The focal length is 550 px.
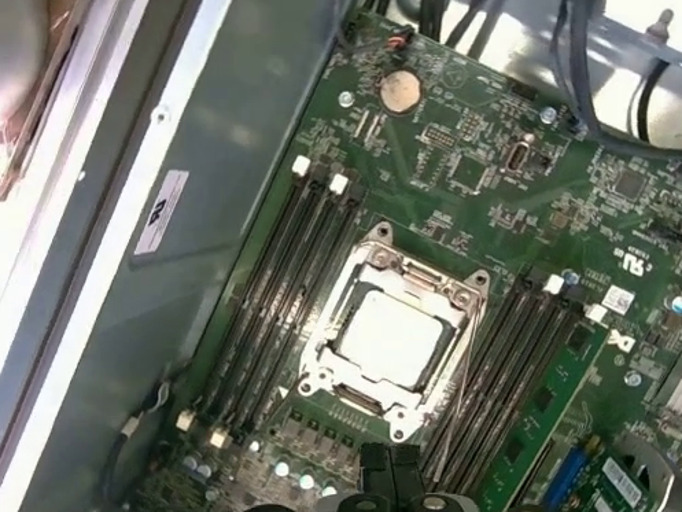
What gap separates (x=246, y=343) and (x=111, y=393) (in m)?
0.086

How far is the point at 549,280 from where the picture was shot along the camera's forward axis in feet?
0.841

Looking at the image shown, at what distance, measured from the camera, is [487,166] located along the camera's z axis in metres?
0.272

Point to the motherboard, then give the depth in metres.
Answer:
[469, 170], 0.274 metres

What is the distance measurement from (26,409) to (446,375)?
0.196m

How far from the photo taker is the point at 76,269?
14.4cm

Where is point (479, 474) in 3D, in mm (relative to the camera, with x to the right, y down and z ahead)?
(73, 115, 283)

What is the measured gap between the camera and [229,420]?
0.294m

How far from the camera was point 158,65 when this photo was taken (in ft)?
0.444

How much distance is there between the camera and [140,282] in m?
0.191

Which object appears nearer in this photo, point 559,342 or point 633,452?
point 633,452

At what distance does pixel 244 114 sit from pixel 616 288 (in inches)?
7.82

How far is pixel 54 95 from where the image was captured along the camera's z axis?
0.320 m

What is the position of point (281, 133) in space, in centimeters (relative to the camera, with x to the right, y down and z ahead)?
(-2.9, -6.0, 26.9)

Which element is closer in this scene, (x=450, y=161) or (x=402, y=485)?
(x=402, y=485)

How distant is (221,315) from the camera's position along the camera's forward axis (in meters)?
0.297

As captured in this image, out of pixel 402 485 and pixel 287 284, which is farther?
pixel 287 284

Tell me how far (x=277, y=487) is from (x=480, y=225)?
0.181 m
